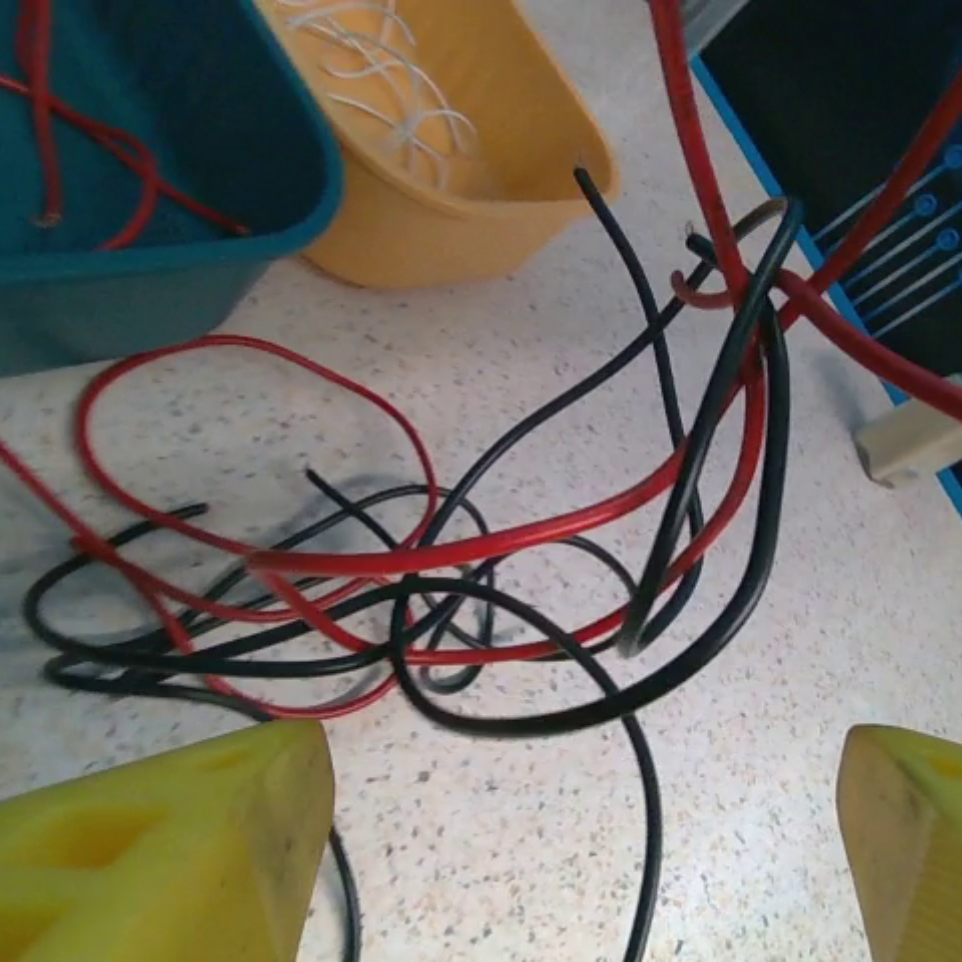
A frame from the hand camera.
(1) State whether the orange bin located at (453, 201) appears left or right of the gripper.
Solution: left
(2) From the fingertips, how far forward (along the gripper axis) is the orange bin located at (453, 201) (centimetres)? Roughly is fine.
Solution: 21
